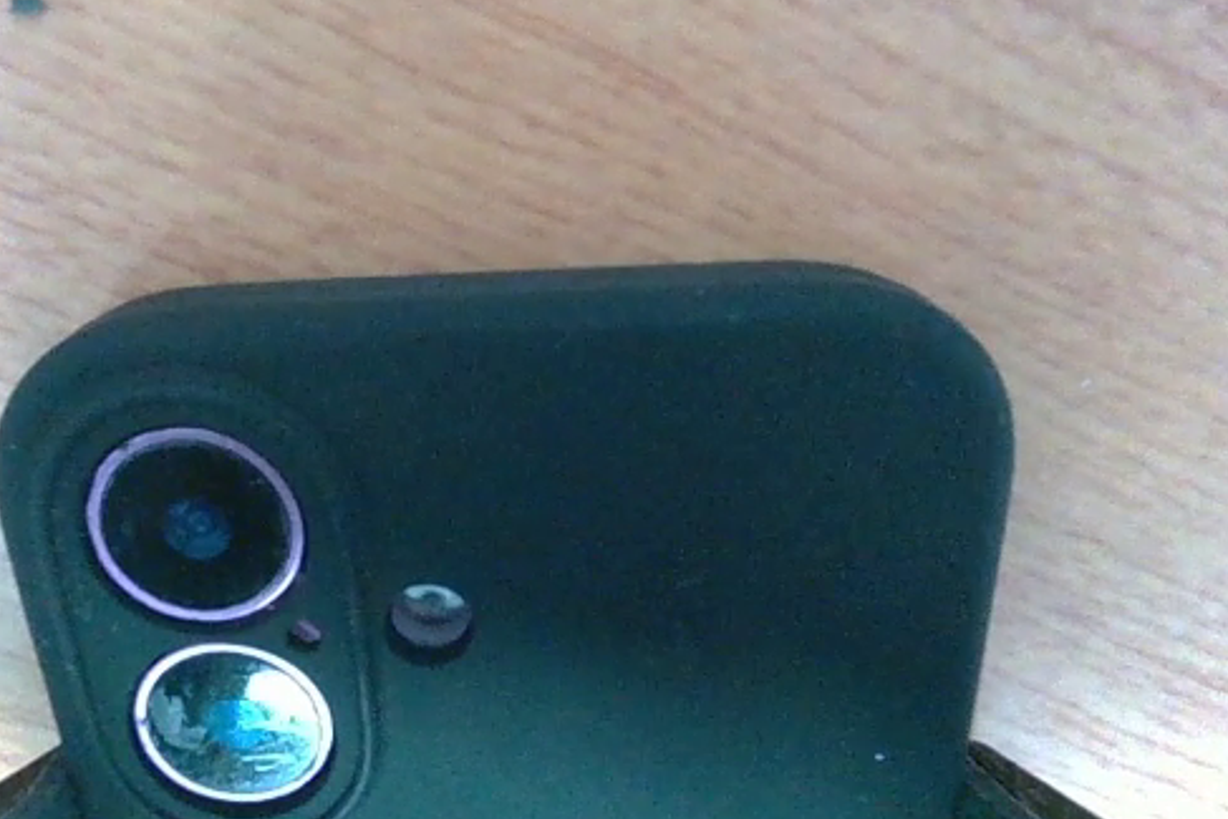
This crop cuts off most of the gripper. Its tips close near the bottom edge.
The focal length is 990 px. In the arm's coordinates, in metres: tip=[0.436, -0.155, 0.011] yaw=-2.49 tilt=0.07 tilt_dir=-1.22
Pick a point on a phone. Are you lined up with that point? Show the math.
Phone: at (508, 628)
Spot straight below the gripper: (517, 802)
Offset right in the picture ≈ -0.001 m
Offset up in the picture ≈ 0.027 m
Picture right, in the arm's axes = (cos(yaw), sin(yaw)) = (cos(-2.49), sin(-2.49)) = (-0.795, -0.606)
Picture up, in the arm's axes = (-sin(yaw), cos(yaw)) = (0.606, -0.795)
Move = offset right × picture right + offset up × picture up = -0.001 × (-0.795, -0.606) + 0.027 × (0.606, -0.795) = (0.017, -0.021) m
New position = tip + move = (0.436, -0.155) + (0.017, -0.021) = (0.453, -0.176) m
Length of the move = √(0.017² + (-0.021)²) = 0.027 m
Lined up (within 0.02 m)? 0.027 ≥ 0.02, so no
